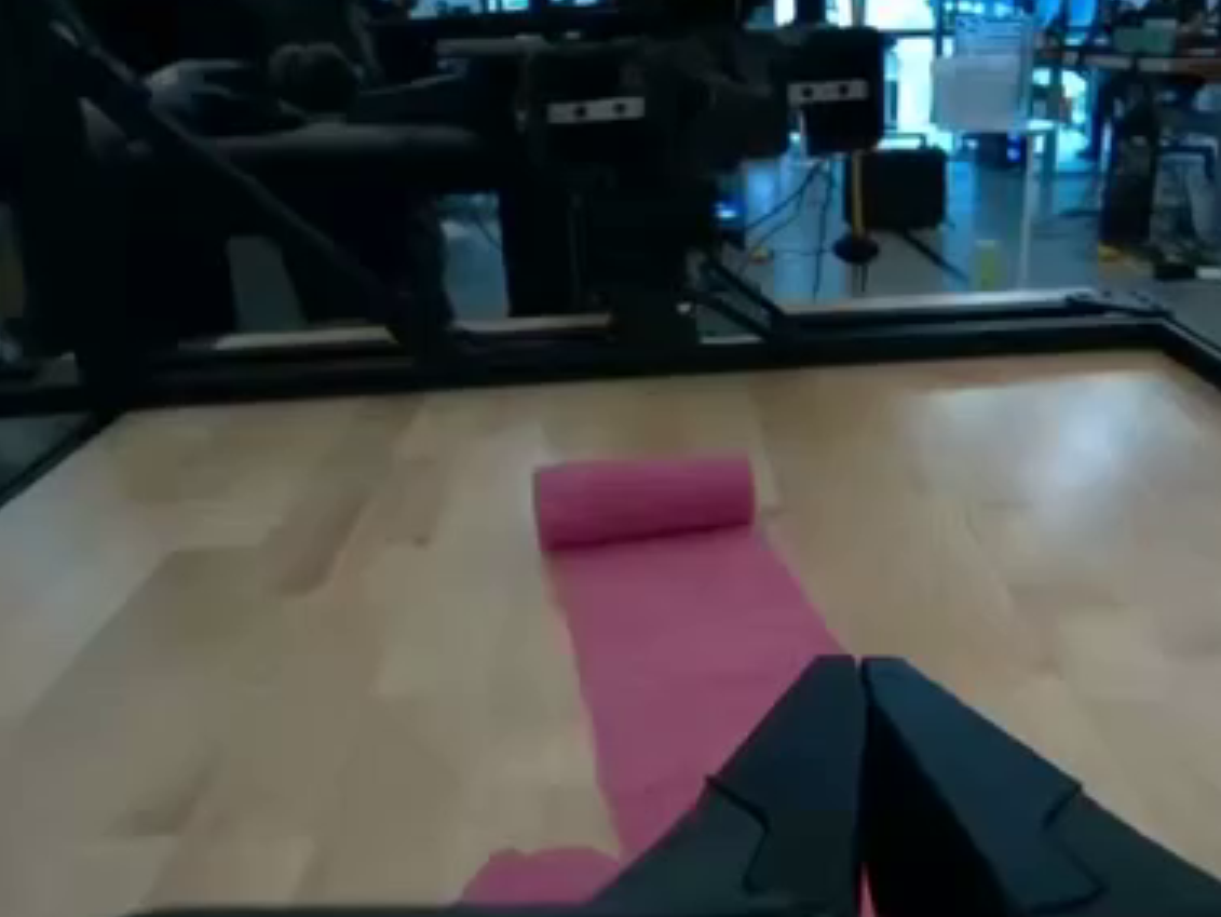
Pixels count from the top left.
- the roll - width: 3.8 cm
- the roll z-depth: 48.8 cm
